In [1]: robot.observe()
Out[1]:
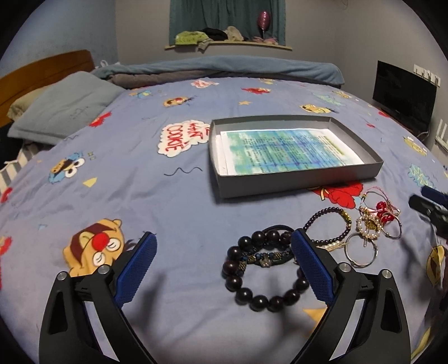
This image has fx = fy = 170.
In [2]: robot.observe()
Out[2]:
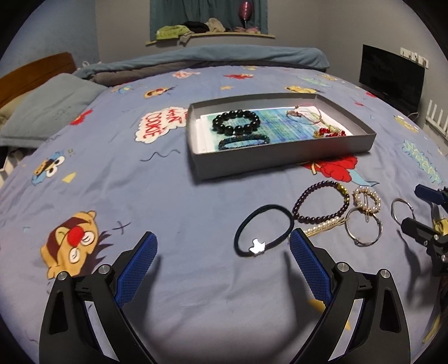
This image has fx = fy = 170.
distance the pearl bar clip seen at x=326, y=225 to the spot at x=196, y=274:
123 mm
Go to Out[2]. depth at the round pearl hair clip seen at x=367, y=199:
149 mm
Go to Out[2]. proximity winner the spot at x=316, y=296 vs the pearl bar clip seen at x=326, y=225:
The spot at x=316, y=296
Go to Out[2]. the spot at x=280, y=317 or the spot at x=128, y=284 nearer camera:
The spot at x=128, y=284
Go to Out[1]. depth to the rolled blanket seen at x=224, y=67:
907 mm
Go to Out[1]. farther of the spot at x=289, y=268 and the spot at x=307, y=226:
The spot at x=307, y=226
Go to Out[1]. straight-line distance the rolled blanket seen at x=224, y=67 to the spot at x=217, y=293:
1144 mm
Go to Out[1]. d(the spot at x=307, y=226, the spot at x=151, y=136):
353 mm
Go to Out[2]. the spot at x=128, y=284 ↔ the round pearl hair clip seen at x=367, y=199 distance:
233 mm
